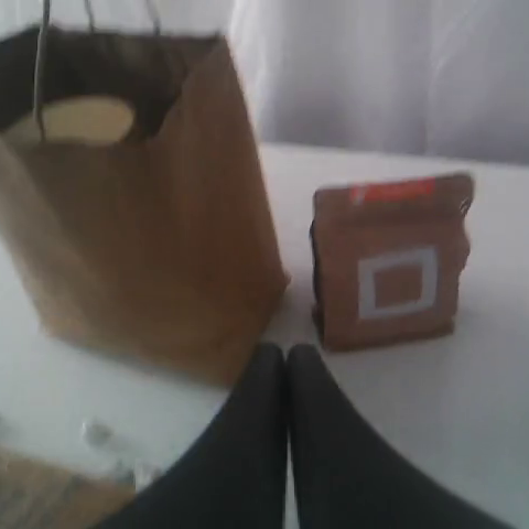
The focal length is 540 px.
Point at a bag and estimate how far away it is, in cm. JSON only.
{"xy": [140, 239], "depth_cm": 34.7}
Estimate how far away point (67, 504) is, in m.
0.38
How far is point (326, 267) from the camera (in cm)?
43.2
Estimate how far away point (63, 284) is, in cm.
41.5
